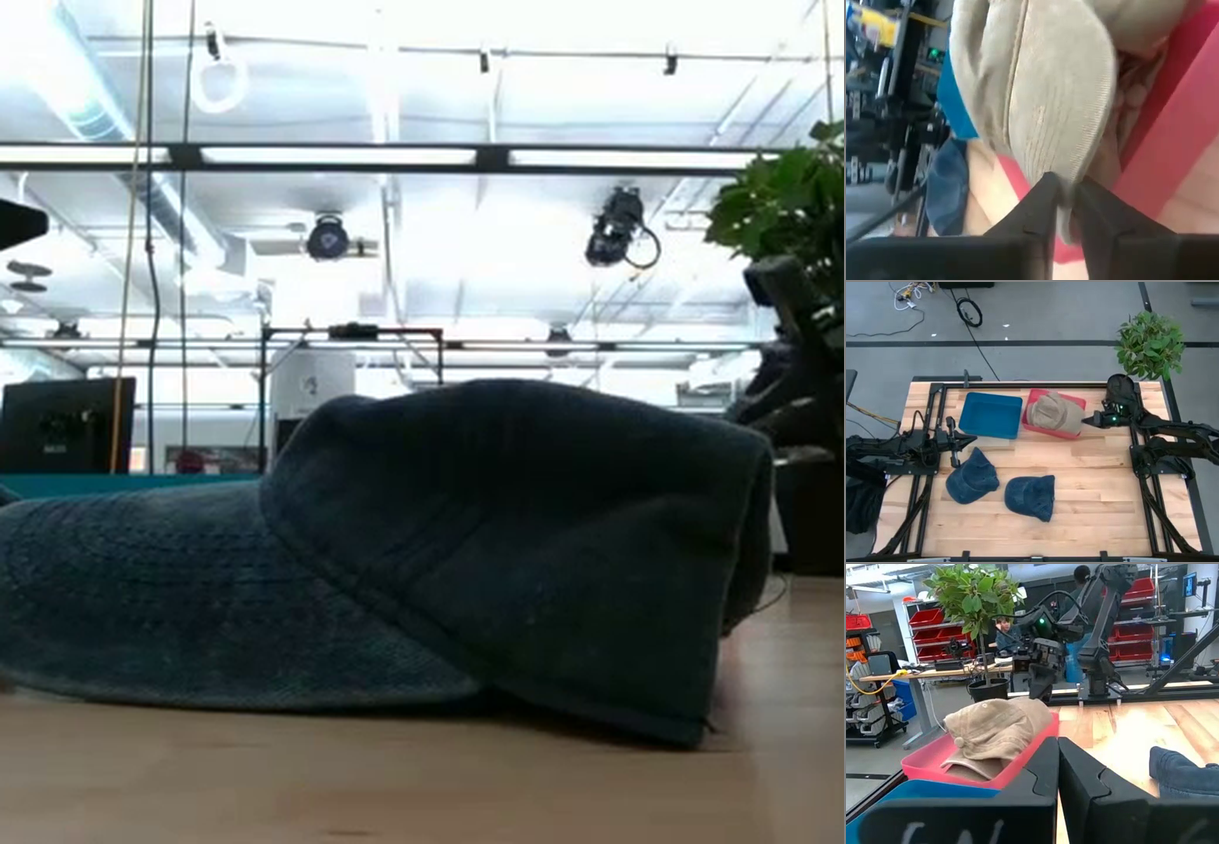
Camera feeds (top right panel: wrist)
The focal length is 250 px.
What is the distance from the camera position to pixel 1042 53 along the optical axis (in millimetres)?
123

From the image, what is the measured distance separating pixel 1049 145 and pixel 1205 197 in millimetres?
106

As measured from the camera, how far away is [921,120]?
68.5cm

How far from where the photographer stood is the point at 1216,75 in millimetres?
115

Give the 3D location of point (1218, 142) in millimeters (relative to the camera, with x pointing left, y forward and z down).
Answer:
(-110, 144, 1)

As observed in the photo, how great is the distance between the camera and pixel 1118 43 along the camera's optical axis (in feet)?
0.449

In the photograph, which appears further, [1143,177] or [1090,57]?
[1143,177]

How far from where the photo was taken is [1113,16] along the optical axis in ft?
0.409

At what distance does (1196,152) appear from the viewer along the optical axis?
147mm

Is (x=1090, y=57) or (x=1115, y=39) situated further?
(x=1115, y=39)

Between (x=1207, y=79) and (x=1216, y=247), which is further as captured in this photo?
(x=1207, y=79)

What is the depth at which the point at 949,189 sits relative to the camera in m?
0.515

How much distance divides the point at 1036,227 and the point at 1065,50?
8.2 cm

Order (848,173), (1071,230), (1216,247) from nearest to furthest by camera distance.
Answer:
(1216,247), (1071,230), (848,173)

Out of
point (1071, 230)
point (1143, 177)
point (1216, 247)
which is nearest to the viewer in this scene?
point (1216, 247)

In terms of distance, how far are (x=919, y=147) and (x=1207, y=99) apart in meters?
1.058

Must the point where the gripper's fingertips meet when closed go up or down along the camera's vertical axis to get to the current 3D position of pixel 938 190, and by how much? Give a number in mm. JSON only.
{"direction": "down", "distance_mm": 87}

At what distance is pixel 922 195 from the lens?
71.9 centimetres

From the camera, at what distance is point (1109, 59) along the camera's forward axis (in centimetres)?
9.7

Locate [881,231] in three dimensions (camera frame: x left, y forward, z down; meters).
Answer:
(0.406, 0.687, 0.246)

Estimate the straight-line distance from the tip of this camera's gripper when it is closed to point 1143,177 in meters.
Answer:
0.051

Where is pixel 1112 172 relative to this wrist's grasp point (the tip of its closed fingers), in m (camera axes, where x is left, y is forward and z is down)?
(-0.025, 0.018, -0.003)

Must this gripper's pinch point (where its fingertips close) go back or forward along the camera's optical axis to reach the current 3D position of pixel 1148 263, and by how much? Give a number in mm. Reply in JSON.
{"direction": "back", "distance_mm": 62}

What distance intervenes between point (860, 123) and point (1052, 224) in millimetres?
516

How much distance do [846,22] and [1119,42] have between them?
43.68 inches

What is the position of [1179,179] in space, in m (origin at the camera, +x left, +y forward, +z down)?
(-0.094, 0.156, 0.025)

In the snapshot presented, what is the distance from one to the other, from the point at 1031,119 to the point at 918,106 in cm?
89.3
